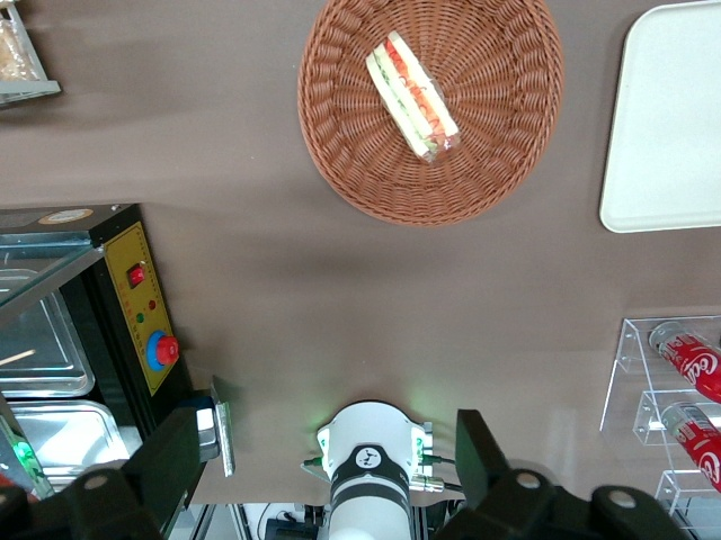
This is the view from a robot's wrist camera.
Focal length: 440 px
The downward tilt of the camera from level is 65°.
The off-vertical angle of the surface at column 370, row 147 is 89°.
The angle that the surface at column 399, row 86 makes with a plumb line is 44°.
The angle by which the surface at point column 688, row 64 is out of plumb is 90°.
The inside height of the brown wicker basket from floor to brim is 5 centimetres.
